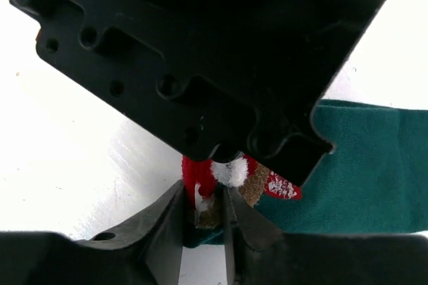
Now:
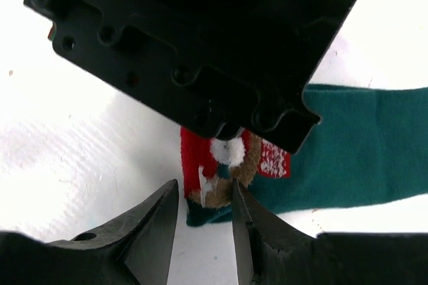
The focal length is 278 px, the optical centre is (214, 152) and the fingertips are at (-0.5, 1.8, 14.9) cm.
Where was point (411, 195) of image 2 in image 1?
out of view
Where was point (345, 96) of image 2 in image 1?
[364, 113]
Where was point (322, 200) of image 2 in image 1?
[336, 227]
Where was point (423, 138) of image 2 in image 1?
out of view
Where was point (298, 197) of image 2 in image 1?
[310, 221]
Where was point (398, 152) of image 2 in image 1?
[423, 177]
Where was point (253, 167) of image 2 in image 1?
[260, 186]
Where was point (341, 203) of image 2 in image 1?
[358, 231]
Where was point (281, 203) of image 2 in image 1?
[290, 227]
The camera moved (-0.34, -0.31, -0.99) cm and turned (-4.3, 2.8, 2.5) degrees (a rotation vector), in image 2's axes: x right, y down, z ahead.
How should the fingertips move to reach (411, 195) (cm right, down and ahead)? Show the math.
Match in image 1: out of view, so can't triangulate
Estimated depth ~ 20.4 cm
Right of the camera ~ 14.7 cm
Down from the camera ~ 3.2 cm
From the fingertips = (right, down, depth) - fingertips = (14.7, 3.2, 20.4) - (-0.5, 1.8, 14.9) = (15.2, 1.4, 5.5) cm
Would closing now pinch that exact spot? no
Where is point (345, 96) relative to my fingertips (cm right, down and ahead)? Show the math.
Match in image 1: (364, 113)
Lens distortion: small
Without the rotation = (364, 113) rotated by (4.3, -2.8, -2.5) degrees = (347, 87)
Disparity in y = 87 - 96 = -9 px, too small to triangulate
Estimated depth ~ 18.5 cm
Right of the camera = (x - centre x) * depth / focal length = (345 - 214) * 18.5 / 278 = 8.7 cm
Down from the camera = (y - centre y) * depth / focal length = (96 - 152) * 18.5 / 278 = -3.7 cm
From the fingertips = (right, down, depth) - fingertips = (8.7, -3.7, 18.5) - (-0.5, 1.8, 14.9) = (9.2, -5.5, 3.6) cm
Would closing now pinch that exact spot? no
